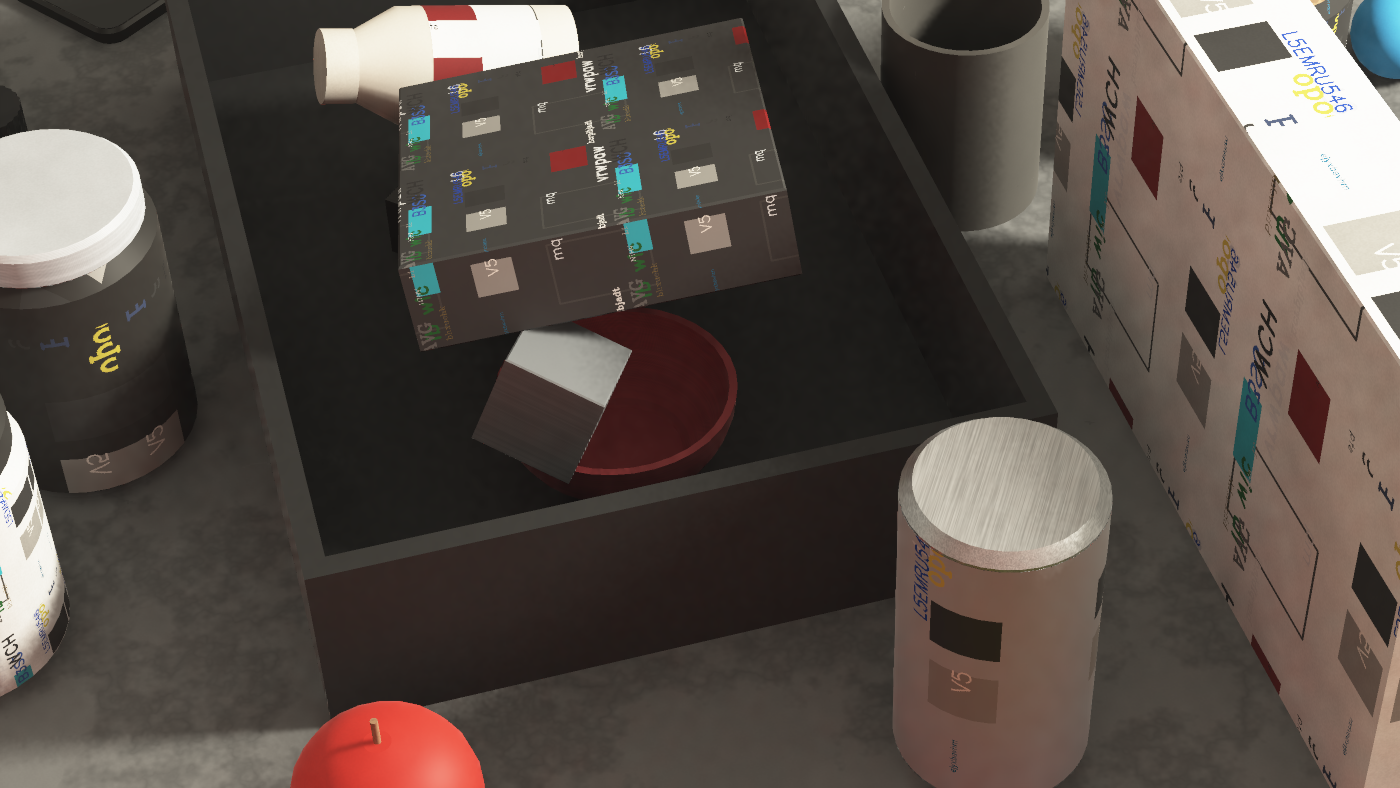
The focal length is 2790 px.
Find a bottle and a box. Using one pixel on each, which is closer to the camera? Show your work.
Bottle: at (432, 49), depth: about 109.9 cm
Box: at (588, 186), depth: about 98.0 cm
Comparison: 98.0 < 109.9
Closer to the camera: box
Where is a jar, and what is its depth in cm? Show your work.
Location: (87, 314)
Opposite edges: (41, 130), (118, 485)
Size in the image = sqrt((118 - 41)^2 + (485 - 130)^2) = 363 px
Physical size: about 13.4 cm
Distance = focal length * physical size / size in the image = 2790 * 13.4 / 363 = 103.0 cm
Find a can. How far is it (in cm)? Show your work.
Location: (998, 603)
Opposite edges: (895, 600), (1101, 605)
Size in the image = sqrt((1101 - 895)^2 + (605 - 600)^2) = 206 px
Physical size: about 6.5 cm
Distance = focal length * physical size / size in the image = 2790 * 6.5 / 206 = 88.0 cm
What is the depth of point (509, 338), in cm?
109.1
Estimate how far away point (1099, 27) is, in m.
0.989
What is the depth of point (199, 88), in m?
1.095
